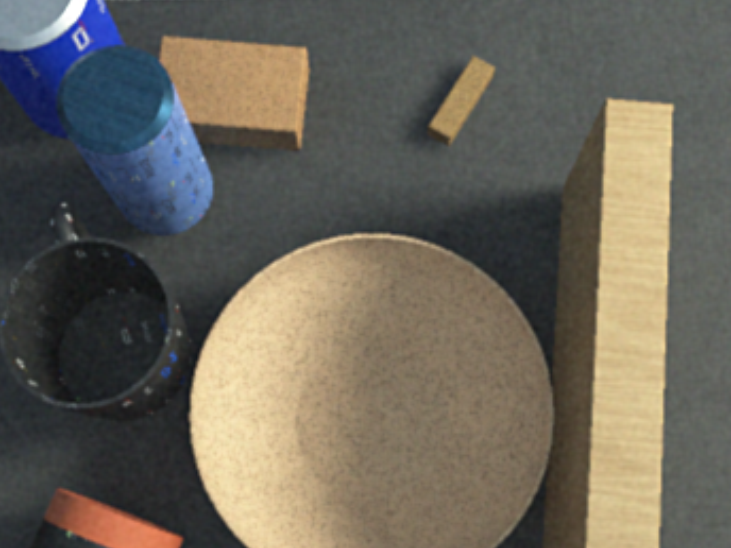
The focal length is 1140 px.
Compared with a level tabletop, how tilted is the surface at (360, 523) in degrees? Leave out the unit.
34

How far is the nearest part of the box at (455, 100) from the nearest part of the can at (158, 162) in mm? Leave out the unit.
124

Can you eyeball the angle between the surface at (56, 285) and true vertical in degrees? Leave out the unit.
3

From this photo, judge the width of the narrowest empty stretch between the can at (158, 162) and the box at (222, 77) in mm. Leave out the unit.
4

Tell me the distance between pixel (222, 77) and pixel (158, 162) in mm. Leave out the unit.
109

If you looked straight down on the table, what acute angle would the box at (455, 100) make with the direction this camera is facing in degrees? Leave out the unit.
33

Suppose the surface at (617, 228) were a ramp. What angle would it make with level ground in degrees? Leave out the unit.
0

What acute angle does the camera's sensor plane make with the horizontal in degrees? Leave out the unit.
15

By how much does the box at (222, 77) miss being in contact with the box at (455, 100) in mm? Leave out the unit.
71

